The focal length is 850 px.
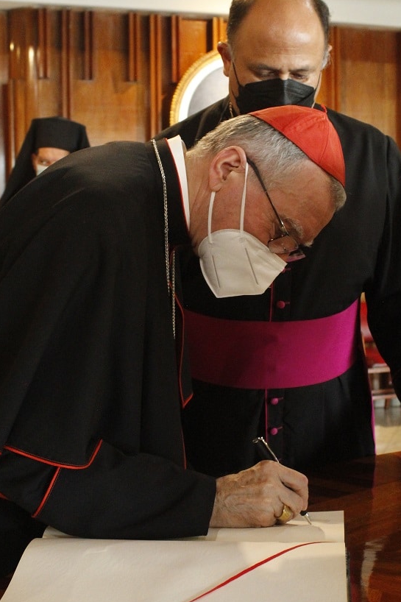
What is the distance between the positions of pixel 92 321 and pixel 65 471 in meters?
0.23

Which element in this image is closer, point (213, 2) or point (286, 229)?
point (286, 229)

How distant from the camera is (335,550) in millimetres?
1170

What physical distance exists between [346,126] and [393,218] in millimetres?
301

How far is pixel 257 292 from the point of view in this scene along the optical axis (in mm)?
1782

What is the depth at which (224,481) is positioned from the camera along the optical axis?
56.4 inches

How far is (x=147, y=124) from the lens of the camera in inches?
288

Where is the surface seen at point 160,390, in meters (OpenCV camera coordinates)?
(-0.07, 0.15, 1.47)

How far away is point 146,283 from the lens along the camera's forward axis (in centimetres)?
144

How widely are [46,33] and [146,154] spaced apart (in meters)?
5.97

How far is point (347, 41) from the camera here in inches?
304

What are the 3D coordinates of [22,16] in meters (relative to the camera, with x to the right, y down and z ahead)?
(-1.53, -2.44, 7.20)

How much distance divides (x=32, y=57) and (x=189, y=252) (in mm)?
5591

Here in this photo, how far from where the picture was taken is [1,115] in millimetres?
7342

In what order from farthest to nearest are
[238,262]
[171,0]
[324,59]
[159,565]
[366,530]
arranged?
[171,0] > [324,59] > [238,262] > [366,530] > [159,565]

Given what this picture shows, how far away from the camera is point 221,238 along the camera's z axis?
1.64 meters

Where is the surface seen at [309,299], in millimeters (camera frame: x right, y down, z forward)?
(283, -5, 2219)

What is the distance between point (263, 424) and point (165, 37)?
583 cm

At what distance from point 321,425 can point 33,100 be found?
5.66 metres

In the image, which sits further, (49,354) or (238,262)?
(238,262)

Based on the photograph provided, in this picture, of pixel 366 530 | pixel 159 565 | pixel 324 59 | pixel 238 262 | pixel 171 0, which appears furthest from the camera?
pixel 171 0

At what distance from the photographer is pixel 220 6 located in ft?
23.7

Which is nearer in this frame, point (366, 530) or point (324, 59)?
point (366, 530)
